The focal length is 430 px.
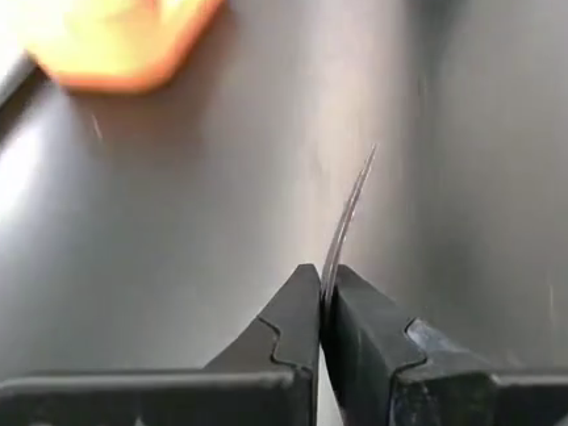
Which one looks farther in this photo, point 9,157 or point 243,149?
point 9,157

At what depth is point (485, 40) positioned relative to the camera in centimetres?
31.9

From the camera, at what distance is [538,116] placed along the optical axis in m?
0.266

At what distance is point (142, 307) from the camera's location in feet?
0.753

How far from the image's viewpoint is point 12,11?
0.304 meters

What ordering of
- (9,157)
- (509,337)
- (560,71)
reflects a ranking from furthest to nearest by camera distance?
(9,157), (560,71), (509,337)

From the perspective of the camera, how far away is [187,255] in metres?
0.245

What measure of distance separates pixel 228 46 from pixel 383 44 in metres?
0.131

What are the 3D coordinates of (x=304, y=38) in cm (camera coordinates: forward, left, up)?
(35.5, -1.7, 14.6)

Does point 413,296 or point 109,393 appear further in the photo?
point 413,296

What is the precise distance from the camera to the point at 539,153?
0.249 m

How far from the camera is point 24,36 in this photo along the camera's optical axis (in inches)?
12.74

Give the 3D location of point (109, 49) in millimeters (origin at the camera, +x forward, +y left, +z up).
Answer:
(317, 131, 123)

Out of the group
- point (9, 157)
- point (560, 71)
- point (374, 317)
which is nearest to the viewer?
point (374, 317)

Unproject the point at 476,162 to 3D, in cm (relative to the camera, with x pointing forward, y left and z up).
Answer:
(25.2, -11.4, 3.0)

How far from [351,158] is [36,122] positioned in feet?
0.846

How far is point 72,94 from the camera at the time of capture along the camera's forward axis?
1.179ft

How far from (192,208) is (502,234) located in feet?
0.582

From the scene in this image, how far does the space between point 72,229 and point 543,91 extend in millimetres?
319

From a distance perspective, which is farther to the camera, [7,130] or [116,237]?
[7,130]

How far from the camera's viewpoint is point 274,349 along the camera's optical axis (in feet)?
0.209

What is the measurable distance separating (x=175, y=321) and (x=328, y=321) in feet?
0.494

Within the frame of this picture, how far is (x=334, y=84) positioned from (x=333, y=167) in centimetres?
8.2
